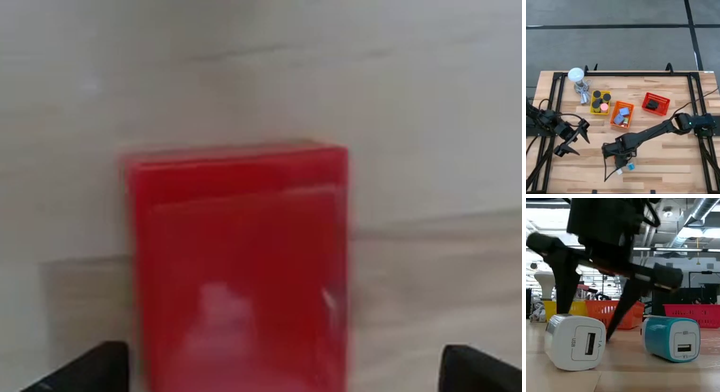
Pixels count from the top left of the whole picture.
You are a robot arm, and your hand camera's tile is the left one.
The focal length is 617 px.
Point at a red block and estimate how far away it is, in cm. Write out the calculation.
Position in the image: (241, 322)
Edge pixels: (140, 338), (345, 321)
Span in pixels = √((345 − 140)² + (338 − 321)²) = 206 px
Actual span ≈ 3.3 cm
Distance from the camera = focal length × actual span ÷ span in pixels = 617 × 3.3 ÷ 206 = 9.9 cm
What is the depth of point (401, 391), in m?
0.127
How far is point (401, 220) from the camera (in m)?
0.116
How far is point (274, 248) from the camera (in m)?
0.093
